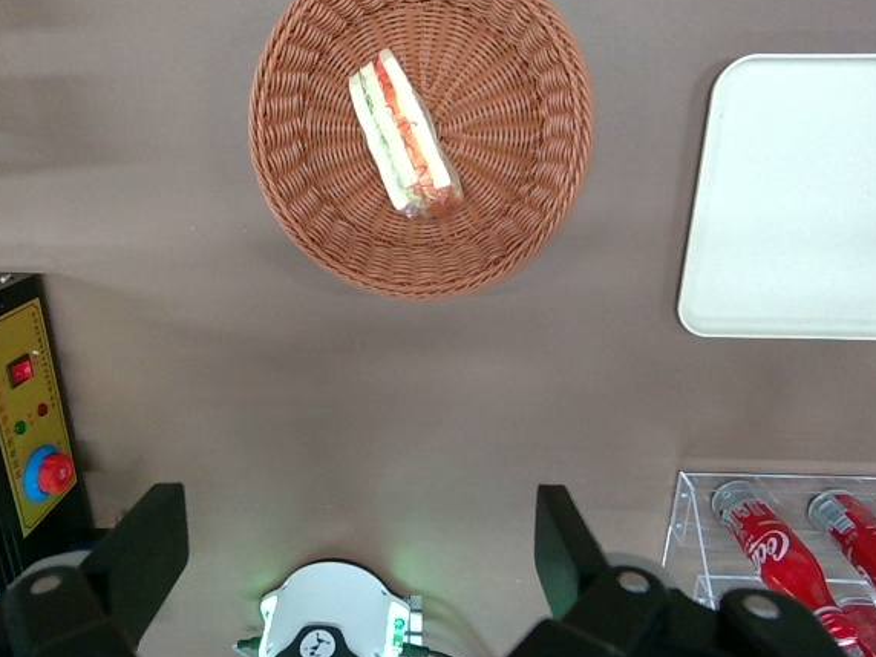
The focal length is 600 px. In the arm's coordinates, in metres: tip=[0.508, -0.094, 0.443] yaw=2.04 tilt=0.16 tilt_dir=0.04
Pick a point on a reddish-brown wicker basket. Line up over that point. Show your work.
Reddish-brown wicker basket: pixel (513, 112)
Spot straight below the gripper: (423, 222)
Error right in the image ≈ 0.082 m
Error up in the image ≈ 0.101 m
Image right, in the arm's axes = (cos(yaw), sin(yaw)) = (cos(2.04), sin(2.04)) = (-0.452, 0.892)
Image up, in the arm's axes = (-sin(yaw), cos(yaw)) = (-0.892, -0.452)
Move = error right × image right + error up × image up = 0.082 × (-0.452, 0.892) + 0.101 × (-0.892, -0.452) = (-0.127, 0.027) m
Goal = tip + move = (0.508, -0.094) + (-0.127, 0.027) = (0.381, -0.067) m
Length of the move = √((-0.127)² + 0.027²) = 0.130 m
Lined up to begin with (within 0.02 m)? 0.130 ≥ 0.02, so no
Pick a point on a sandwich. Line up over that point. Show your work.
Sandwich: pixel (403, 140)
Spot straight below the gripper: (423, 222)
Error right in the image ≈ -0.011 m
Error up in the image ≈ 0.080 m
Image right, in the arm's axes = (cos(yaw), sin(yaw)) = (cos(2.04), sin(2.04)) = (-0.452, 0.892)
Image up, in the arm's axes = (-sin(yaw), cos(yaw)) = (-0.892, -0.452)
Move = error right × image right + error up × image up = -0.011 × (-0.452, 0.892) + 0.080 × (-0.892, -0.452) = (-0.066, -0.046) m
Goal = tip + move = (0.508, -0.094) + (-0.066, -0.046) = (0.442, -0.140) m
Length of the move = √((-0.066)² + (-0.046)²) = 0.080 m
Lined up to begin with (within 0.02 m)? 0.080 ≥ 0.02, so no
